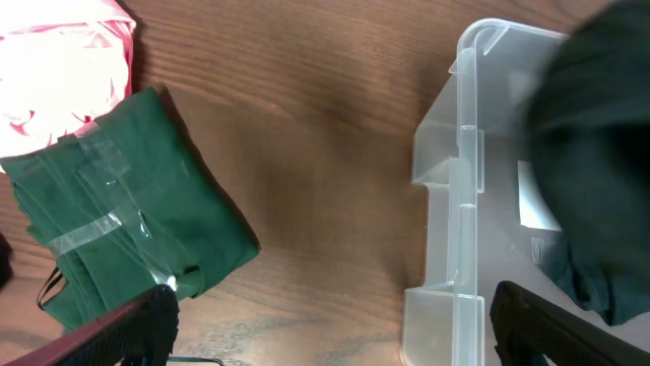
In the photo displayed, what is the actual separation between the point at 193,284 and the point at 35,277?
0.460 feet

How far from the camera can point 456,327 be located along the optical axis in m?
0.173

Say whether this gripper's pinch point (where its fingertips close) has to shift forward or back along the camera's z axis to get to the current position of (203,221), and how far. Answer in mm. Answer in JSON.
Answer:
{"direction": "forward", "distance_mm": 171}

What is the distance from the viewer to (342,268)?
30.3cm

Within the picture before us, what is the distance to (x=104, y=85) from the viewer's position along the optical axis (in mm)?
278

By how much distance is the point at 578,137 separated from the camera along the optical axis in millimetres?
211

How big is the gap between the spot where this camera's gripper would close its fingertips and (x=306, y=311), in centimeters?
21.1

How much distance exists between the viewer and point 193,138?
31.6 cm

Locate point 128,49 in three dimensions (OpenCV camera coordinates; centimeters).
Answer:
(-18.0, -12.1, 29.5)

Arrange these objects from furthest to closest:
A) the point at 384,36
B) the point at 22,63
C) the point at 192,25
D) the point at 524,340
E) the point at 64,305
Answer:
the point at 384,36, the point at 192,25, the point at 22,63, the point at 64,305, the point at 524,340

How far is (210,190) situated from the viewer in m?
0.283

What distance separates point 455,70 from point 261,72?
0.201 meters

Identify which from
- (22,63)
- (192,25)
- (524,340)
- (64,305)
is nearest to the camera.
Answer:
(524,340)

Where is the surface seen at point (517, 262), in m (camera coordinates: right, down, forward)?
(0.188, 0.078, 0.324)

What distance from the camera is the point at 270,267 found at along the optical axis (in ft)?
0.969

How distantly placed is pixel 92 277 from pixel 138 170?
8.3 cm

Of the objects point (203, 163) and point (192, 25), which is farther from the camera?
point (192, 25)

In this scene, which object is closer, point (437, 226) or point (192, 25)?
point (437, 226)

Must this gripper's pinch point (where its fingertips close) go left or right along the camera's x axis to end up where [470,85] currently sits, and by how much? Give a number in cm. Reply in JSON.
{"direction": "right", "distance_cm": 9.3}

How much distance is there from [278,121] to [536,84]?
0.234 metres

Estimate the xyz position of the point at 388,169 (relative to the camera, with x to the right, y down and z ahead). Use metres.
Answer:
(0.062, -0.014, 0.335)

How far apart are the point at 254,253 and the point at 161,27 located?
255mm

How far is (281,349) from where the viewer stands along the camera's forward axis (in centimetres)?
28.0

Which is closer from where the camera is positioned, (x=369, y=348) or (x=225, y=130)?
(x=369, y=348)

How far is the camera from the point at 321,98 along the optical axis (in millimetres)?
345

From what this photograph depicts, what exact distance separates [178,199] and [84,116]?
108mm

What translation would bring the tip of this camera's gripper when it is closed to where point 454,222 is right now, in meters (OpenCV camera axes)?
(0.075, -0.011, 0.097)
